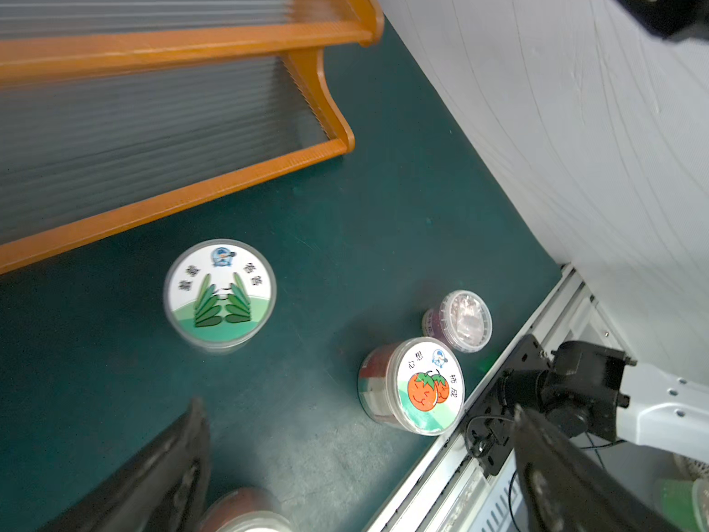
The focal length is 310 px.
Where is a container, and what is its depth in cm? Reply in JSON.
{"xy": [411, 385], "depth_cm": 29.1}
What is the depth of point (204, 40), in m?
0.23
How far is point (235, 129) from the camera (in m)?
0.39
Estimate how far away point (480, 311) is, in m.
0.39
